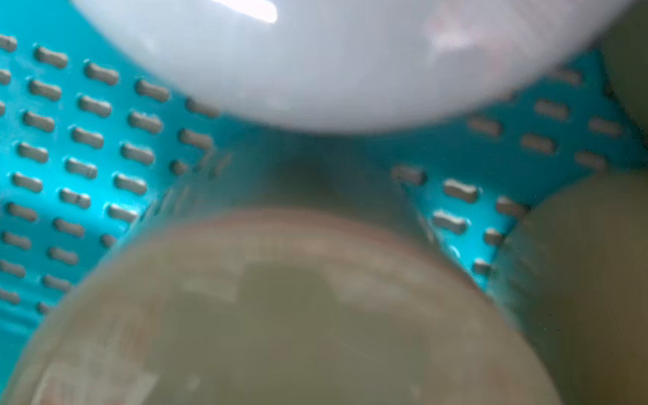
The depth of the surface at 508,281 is 14.2 cm.
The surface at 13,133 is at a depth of 13.9 cm.
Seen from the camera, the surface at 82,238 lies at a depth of 14.8 cm.
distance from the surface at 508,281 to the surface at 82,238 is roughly 12.2 cm
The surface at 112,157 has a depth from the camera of 14.3 cm.
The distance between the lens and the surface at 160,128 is 14.4 cm.
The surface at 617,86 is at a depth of 14.2 cm.
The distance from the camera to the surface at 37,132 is 13.9 cm.
